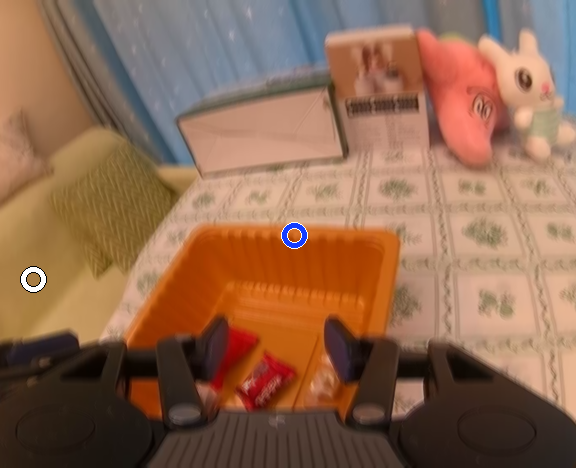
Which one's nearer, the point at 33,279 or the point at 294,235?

point at 294,235

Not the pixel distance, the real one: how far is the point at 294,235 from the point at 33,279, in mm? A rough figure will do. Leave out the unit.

1151

